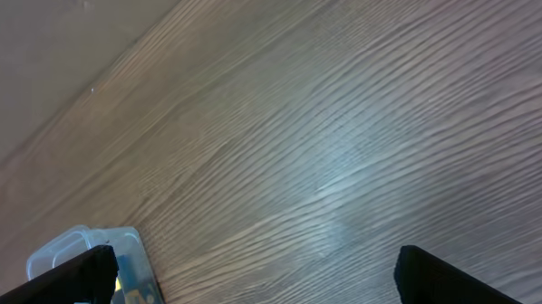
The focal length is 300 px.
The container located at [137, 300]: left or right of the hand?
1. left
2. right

1

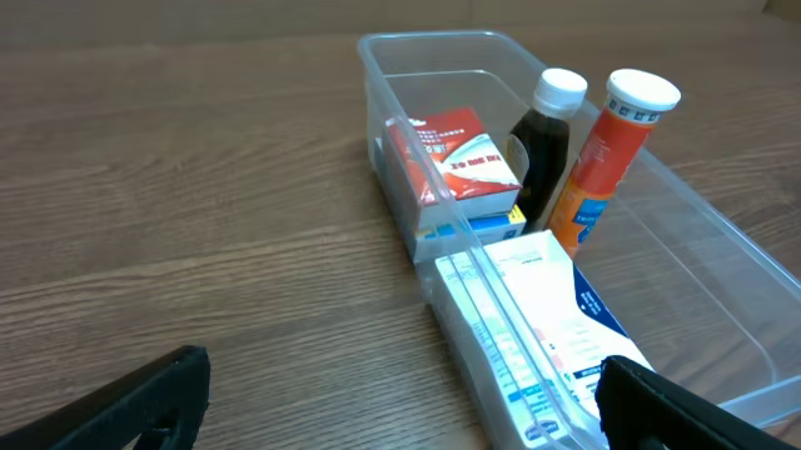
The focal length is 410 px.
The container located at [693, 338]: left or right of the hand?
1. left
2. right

2

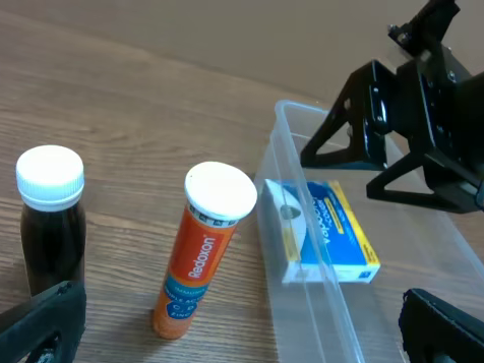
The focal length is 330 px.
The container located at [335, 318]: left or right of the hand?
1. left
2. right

2

